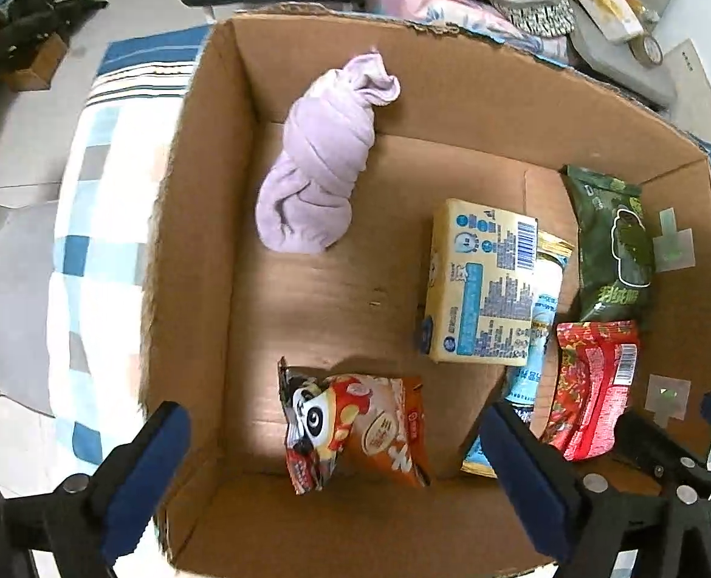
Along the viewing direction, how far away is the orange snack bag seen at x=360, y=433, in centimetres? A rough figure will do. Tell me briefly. The camera sees the orange snack bag seen at x=360, y=433 at a depth of 18 centimetres.
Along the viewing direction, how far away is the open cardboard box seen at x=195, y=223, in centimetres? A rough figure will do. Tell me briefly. The camera sees the open cardboard box seen at x=195, y=223 at a depth of 16 centimetres.
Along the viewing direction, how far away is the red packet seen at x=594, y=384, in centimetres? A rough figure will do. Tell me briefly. The camera sees the red packet seen at x=594, y=384 at a depth of 21 centimetres.
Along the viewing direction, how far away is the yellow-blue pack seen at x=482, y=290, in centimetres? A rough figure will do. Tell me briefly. The camera sees the yellow-blue pack seen at x=482, y=290 at a depth of 20 centimetres.
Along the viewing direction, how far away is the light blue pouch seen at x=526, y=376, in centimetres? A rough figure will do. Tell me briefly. The camera sees the light blue pouch seen at x=526, y=376 at a depth of 22 centimetres.
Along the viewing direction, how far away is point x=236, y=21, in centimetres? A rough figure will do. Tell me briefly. The camera sees point x=236, y=21 at a depth of 14 centimetres.
